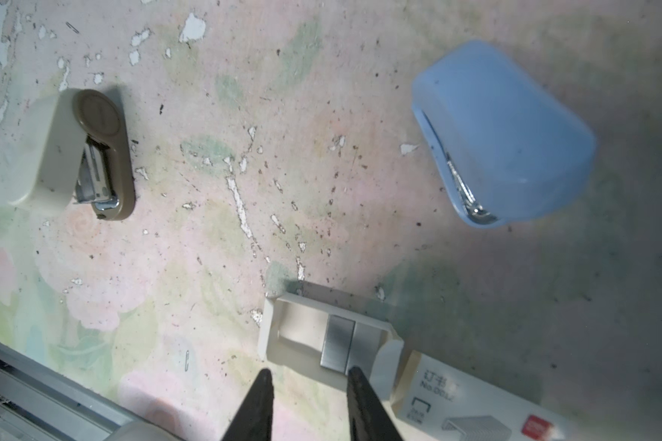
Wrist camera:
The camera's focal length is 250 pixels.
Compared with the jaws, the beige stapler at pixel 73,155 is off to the left.
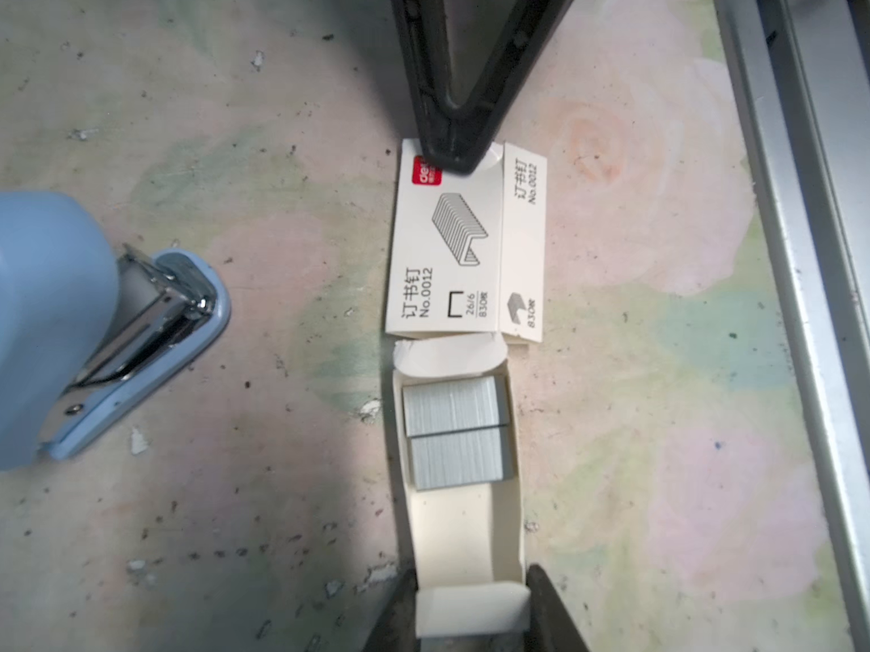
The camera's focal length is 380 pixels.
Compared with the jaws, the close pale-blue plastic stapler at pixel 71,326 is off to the left.
